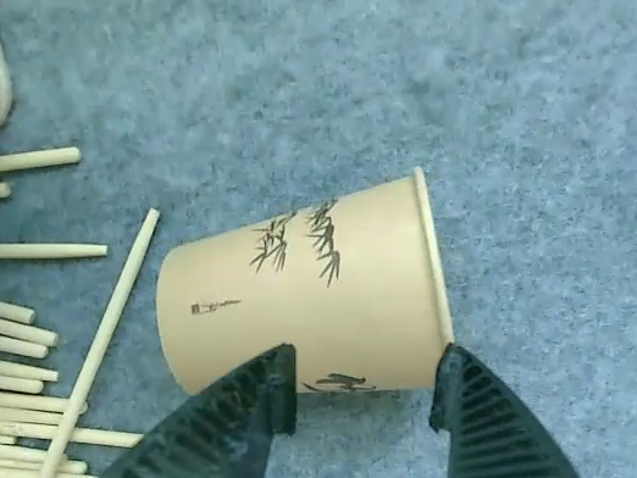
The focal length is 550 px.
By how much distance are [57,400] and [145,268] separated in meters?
0.07

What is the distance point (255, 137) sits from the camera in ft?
0.71

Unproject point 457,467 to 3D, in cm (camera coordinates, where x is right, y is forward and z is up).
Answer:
(2.3, 9.0, -3.8)

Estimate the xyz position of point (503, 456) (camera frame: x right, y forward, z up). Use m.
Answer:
(0.031, 0.091, -0.037)

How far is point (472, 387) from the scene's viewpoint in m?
0.11

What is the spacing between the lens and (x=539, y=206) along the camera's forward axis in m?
0.21

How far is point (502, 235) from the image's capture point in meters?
0.21

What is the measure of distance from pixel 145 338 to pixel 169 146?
7.7cm

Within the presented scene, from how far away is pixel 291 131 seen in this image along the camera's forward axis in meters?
0.21

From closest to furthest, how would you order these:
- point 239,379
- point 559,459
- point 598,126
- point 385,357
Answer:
point 559,459
point 239,379
point 385,357
point 598,126

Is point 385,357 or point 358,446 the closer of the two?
point 385,357

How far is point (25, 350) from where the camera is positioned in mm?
220

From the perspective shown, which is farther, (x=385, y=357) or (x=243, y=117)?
(x=243, y=117)

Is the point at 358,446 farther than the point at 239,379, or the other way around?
the point at 358,446

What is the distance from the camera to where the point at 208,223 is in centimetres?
21.8

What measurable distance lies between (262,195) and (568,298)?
0.13m

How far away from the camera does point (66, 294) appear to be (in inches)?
8.75

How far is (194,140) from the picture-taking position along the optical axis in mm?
217

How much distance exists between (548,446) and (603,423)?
0.15 m

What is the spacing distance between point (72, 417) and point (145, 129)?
4.66 inches

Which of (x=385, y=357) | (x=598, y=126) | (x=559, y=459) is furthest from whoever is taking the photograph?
(x=598, y=126)

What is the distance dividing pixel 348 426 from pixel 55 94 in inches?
6.86

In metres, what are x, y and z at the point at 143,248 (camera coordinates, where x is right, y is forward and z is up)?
(-0.068, 0.217, -0.004)
